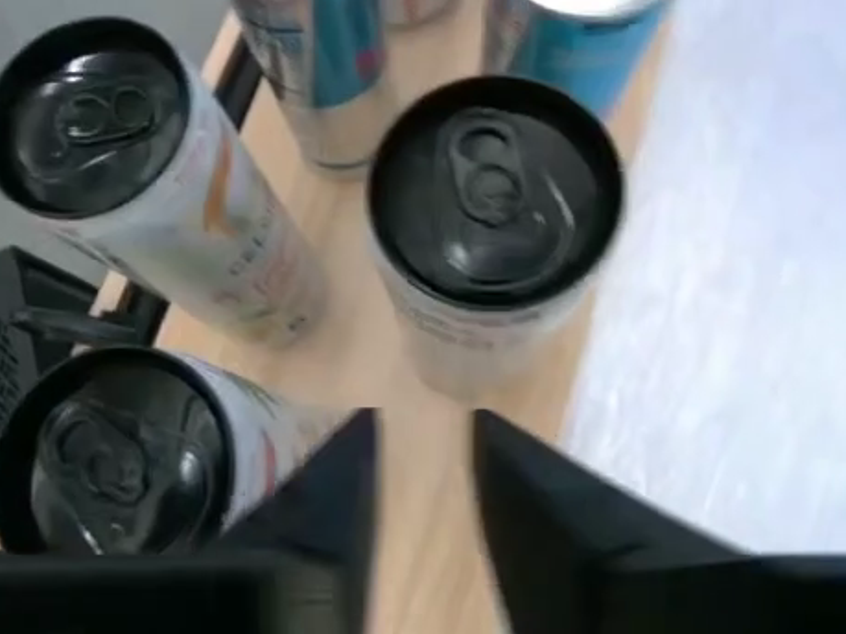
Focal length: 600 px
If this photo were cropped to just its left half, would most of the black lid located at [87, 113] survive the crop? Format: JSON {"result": "yes"}
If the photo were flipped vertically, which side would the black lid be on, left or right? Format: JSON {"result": "left"}
